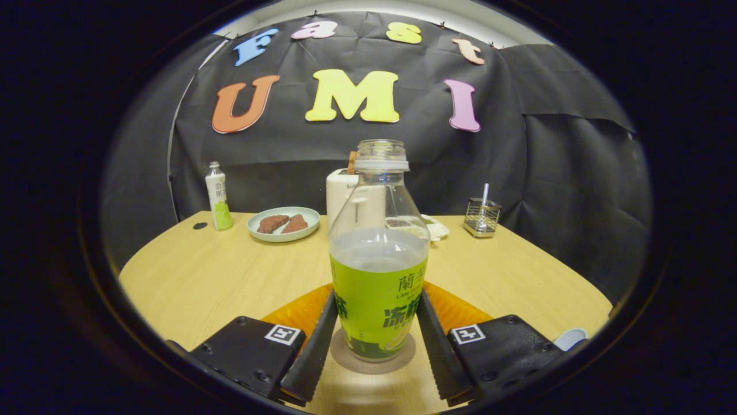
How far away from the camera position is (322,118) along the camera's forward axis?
1.730 feet

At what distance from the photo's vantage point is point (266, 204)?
58.2cm

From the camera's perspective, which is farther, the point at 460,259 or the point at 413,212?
the point at 460,259

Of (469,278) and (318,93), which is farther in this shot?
(318,93)

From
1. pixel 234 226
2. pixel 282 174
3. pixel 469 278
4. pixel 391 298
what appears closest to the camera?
pixel 391 298

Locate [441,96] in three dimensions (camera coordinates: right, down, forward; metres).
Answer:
(0.258, -0.499, 0.537)

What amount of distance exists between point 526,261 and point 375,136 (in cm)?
60.5

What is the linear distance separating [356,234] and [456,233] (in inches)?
17.54

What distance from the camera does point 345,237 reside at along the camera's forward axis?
0.322 ft

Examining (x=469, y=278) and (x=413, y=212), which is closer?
(x=413, y=212)

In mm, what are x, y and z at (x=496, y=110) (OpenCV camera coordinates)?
(550, -518, 565)

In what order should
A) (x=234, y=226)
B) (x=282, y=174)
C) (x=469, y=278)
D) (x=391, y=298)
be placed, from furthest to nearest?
(x=282, y=174) → (x=234, y=226) → (x=469, y=278) → (x=391, y=298)

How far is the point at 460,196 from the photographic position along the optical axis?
2.185ft

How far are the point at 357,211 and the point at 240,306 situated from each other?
0.23m

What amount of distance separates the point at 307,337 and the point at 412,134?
650 mm

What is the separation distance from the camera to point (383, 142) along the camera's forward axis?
99mm

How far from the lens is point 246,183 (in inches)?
21.47

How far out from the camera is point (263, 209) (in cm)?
58.5

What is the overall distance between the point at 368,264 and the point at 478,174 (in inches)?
28.56

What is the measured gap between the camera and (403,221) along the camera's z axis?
0.325 feet

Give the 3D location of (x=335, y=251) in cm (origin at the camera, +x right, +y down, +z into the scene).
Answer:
(-2.1, 2.5, 9.9)

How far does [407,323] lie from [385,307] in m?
0.04

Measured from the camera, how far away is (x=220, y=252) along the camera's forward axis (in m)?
0.28
